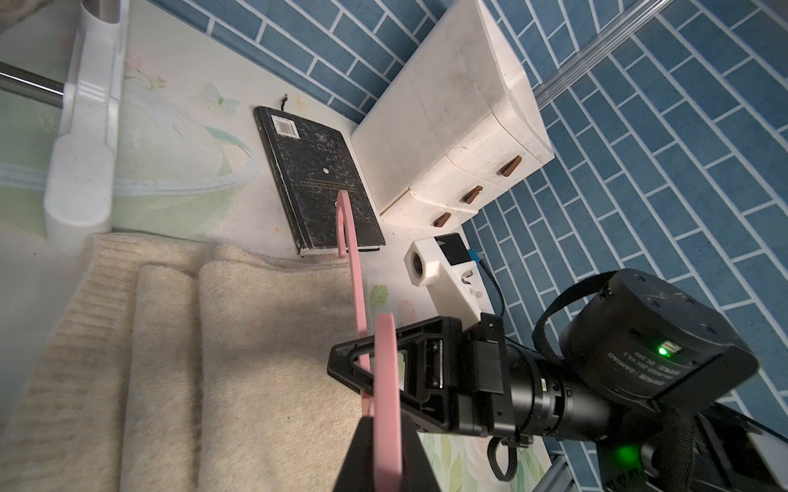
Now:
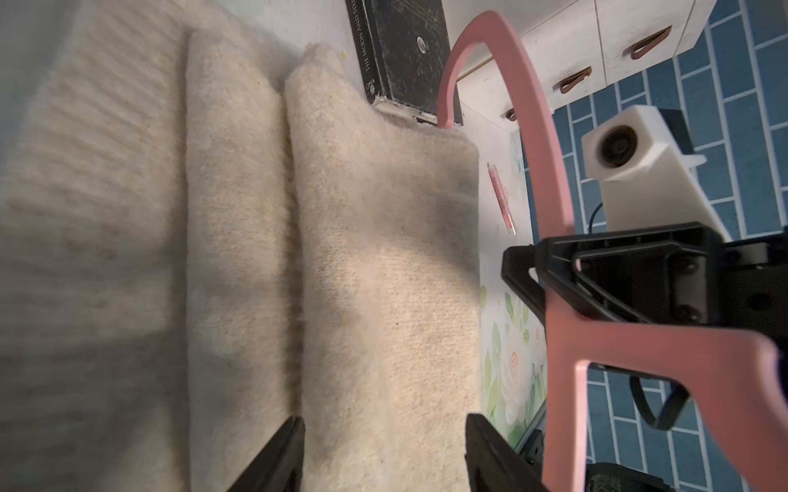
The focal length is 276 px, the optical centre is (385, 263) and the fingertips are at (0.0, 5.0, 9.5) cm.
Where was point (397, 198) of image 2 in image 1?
[287, 322]
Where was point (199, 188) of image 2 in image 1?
[136, 354]
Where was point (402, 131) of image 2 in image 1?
[293, 274]
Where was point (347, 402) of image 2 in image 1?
[224, 484]
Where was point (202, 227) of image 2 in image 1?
[136, 378]
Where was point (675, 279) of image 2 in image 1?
[433, 356]
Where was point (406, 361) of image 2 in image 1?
[300, 448]
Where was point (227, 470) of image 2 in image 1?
out of view
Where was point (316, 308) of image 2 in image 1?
[205, 418]
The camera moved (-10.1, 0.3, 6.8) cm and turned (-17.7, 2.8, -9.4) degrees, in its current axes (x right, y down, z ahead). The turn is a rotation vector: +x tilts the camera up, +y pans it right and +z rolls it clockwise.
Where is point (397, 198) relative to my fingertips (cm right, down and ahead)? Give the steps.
Match in image 1: (287, 322)
Lens distortion: small
Corrected for the turn = (287, 322) rotated by (17.7, -2.8, 9.4) degrees = (271, 218)
Parallax in x = 271 − 397 = -126 px
Pixels from centre = 271 − 385 = -114 px
Depth = (focal length × move right − pixels from centre × move ahead) ÷ parallax = (276 × (-10.1) − (-114) × 6.8) ÷ (-126) = (-2787.6 − (-775.2)) ÷ (-126) = -2012.4 ÷ (-126) = 16.0 cm
Right of the camera ≈ 0.7 cm
Down from the camera ≈ -3.5 cm
Offset = (right, down, depth) − fingertips = (0.7, -3.5, 16.0) − (0.0, 5.0, 9.5) = (0.7, -8.5, 6.5) cm
If I closed now, would that point be between the fingertips? no
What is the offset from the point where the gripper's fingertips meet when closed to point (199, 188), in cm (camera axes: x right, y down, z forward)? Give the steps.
Match in image 1: (136, 354)
Lens distortion: small
Corrected for the turn = (136, 354) rotated by (17.7, -2.8, 9.4) degrees = (114, 225)
Parallax in x = 114 − 199 = -85 px
Pixels from centre = 114 − 385 = -271 px
Depth = (focal length × move right − pixels from centre × move ahead) ÷ parallax = (276 × (-10.1) − (-271) × 6.8) ÷ (-85) = (-2787.6 − (-1842.8)) ÷ (-85) = -944.8 ÷ (-85) = 11.1 cm
Right of the camera = (x − centre x) × depth ÷ focal length = (199 − 385) × 11.1 ÷ 276 = -7.5 cm
Down from the camera = (y − centre y) × depth ÷ focal length = (188 − 263) × 11.1 ÷ 276 = -3.0 cm
Offset = (right, down, depth) − fingertips = (-7.5, -3.0, 11.1) − (0.0, 5.0, 9.5) = (-7.5, -8.0, 1.6) cm
If I closed now, would that point be between the fingertips? no
